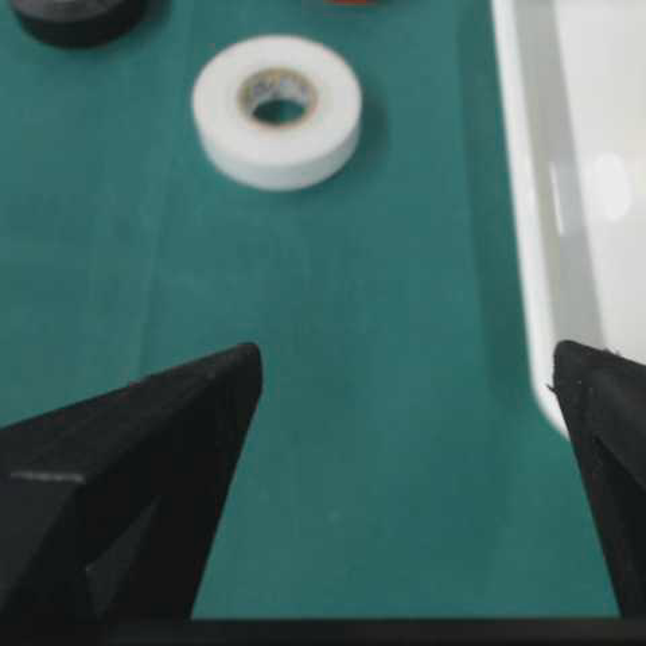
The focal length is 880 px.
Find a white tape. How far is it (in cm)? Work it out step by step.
Pixel: (285, 155)
Opposite edges: (194, 113), (360, 113)
Apparent size = 360 − 194 = 166 px
True size ≈ 7.3 cm
Depth = focal length × true size ÷ apparent size = 880 × 7.3 ÷ 166 = 38.7 cm
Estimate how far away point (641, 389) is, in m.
0.121
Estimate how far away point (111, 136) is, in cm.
39.9
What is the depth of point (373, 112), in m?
0.416
